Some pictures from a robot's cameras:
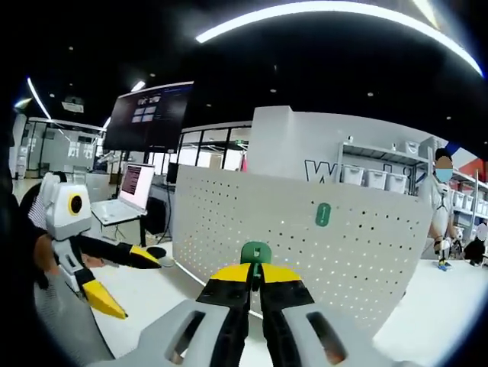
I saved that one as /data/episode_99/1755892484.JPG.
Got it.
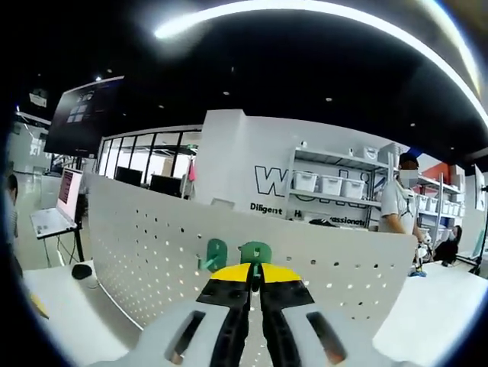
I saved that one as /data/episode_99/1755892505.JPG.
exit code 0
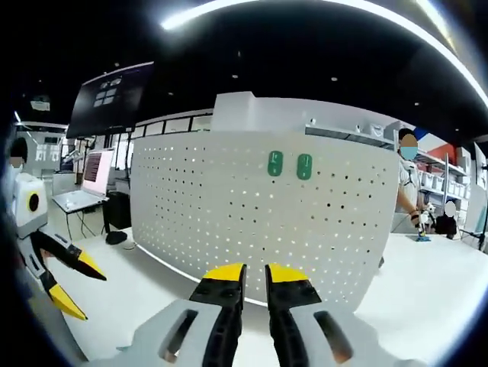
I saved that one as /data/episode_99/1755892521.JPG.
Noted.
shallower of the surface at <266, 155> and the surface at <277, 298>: The surface at <277, 298>
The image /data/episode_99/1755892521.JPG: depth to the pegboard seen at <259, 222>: 30 centimeters
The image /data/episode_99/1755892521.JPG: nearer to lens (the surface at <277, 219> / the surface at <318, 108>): The surface at <277, 219>
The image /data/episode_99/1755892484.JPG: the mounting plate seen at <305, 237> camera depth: 30 centimeters
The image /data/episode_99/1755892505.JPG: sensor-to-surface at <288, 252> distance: 15 centimeters
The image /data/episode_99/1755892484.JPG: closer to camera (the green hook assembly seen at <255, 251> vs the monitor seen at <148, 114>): The green hook assembly
